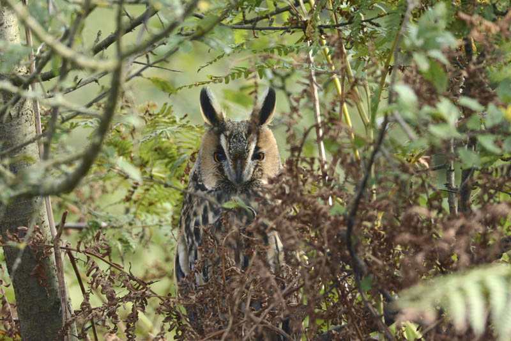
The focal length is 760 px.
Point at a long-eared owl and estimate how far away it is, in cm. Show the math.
Pixel: (226, 178)
Edges: (193, 286), (270, 88)
Size in pixels = √((270 − 193)² + (286 − 88)²) = 212 px
Actual size ≈ 26.0 cm
Depth = focal length × actual size ÷ size in pixels = 760 × 26.0 ÷ 212 = 93.2 cm
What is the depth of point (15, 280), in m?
0.748
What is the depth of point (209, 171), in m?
0.951
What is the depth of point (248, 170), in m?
0.912
